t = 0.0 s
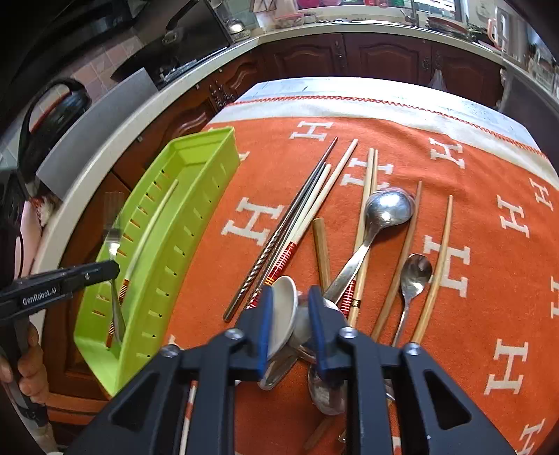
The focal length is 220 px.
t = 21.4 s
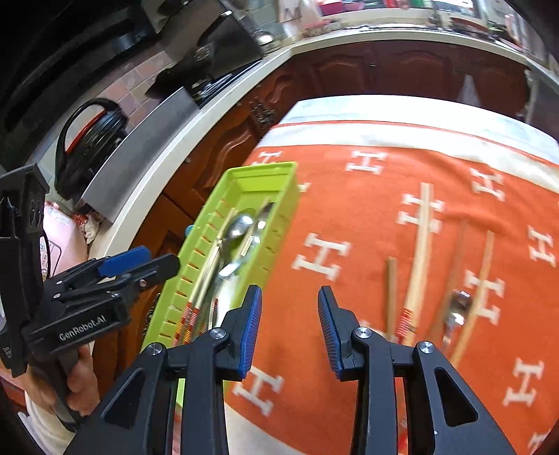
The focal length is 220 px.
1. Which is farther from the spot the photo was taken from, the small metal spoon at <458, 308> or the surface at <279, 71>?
surface at <279, 71>
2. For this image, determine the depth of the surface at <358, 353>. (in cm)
7.0
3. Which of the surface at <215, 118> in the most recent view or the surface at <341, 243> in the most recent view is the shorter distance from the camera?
surface at <341, 243> in the most recent view
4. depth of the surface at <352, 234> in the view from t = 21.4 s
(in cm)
22.2
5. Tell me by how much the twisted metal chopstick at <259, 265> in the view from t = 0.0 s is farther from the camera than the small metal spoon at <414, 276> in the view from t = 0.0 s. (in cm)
3.8
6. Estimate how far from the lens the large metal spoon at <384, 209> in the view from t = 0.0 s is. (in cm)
15.8
